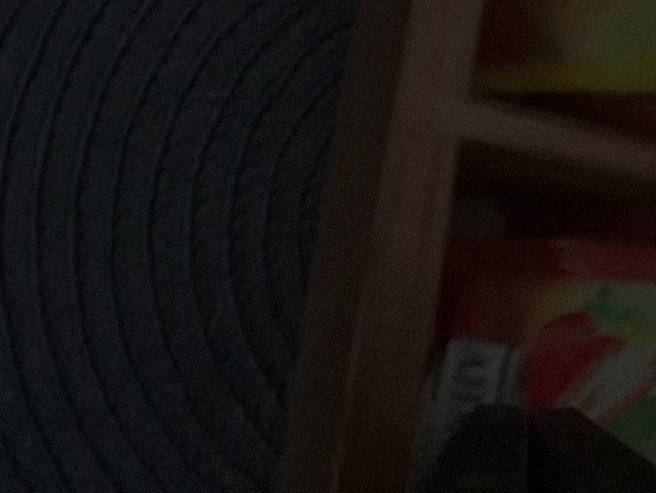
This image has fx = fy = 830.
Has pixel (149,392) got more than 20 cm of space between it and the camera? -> Nope.
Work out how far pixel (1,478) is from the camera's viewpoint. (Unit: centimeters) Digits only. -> 13
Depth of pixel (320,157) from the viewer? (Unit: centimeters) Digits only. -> 14
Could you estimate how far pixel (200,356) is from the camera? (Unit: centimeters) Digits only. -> 13
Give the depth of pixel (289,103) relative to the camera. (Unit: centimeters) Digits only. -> 14
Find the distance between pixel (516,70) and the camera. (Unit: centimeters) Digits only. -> 11
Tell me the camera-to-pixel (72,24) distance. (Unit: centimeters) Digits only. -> 13
